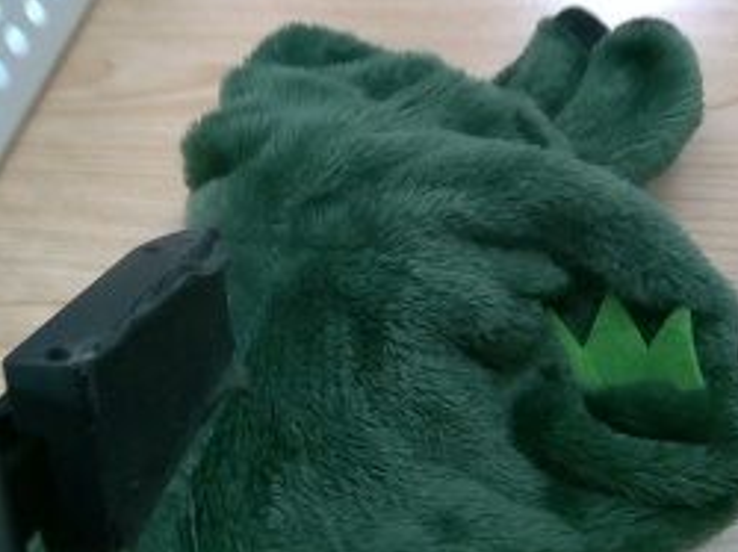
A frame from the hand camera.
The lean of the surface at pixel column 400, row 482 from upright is 64 degrees.
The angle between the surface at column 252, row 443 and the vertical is 88 degrees.
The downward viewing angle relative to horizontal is 63 degrees.
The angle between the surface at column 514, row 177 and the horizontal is 22 degrees.
